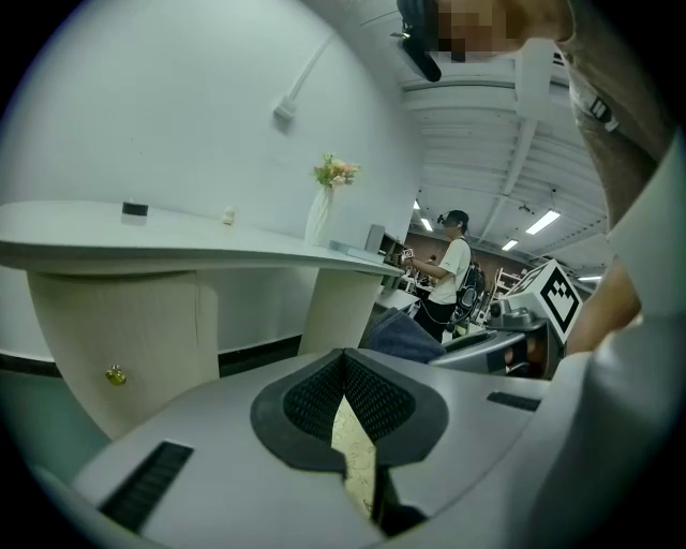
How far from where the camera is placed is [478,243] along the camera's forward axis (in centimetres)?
447.2

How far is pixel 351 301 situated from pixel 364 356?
51.7 cm

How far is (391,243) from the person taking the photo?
1510mm

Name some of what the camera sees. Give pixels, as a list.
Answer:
- seat (356, 461)
- person (445, 279)

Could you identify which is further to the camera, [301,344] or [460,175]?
[460,175]

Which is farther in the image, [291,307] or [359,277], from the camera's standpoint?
[291,307]

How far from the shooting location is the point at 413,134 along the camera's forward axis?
144.3cm

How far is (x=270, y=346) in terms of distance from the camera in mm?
921

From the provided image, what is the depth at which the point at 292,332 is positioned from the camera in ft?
3.398

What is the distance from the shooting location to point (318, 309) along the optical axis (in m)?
0.651

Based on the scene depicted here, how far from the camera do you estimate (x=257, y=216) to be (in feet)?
2.080

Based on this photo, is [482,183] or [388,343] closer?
[388,343]

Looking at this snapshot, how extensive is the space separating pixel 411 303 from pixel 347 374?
167.0 centimetres

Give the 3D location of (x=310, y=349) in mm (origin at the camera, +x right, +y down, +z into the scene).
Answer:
(-146, 348, 688)

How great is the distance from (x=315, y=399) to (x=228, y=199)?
70.7 cm

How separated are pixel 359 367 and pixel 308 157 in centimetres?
90.0

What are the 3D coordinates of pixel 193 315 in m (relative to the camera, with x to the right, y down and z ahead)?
(-0.235, 0.068, 0.197)

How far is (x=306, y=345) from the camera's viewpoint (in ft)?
2.327
